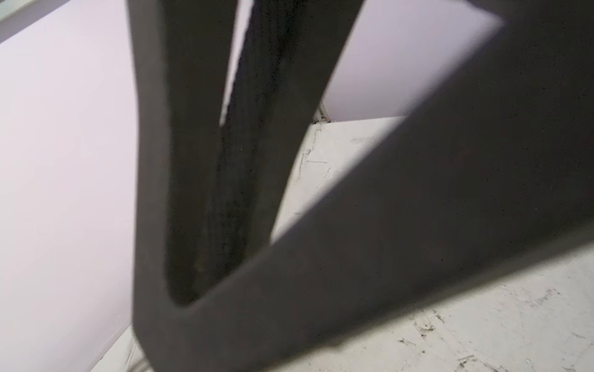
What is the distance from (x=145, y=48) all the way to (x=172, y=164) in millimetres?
14

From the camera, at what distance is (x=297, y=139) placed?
7.5 cm

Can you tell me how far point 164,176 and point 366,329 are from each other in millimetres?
29

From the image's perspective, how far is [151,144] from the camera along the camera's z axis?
0.054 meters

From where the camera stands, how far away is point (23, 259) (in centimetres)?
42.7

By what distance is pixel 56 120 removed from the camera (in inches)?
17.91

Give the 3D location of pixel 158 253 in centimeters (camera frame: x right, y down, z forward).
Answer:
(-1.9, 0.9, 5.7)

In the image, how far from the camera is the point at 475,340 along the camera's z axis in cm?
38.0

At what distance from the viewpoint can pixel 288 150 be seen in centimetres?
7.4

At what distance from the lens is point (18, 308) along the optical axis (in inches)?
16.68

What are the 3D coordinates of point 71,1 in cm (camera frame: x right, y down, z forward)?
(-27.1, -21.2, 46.6)

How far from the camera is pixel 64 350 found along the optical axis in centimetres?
47.0

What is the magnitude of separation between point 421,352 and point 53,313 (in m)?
0.389

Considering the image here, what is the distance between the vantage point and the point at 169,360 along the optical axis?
0.058m

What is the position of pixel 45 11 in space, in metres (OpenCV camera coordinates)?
(-0.290, -0.193, 0.440)
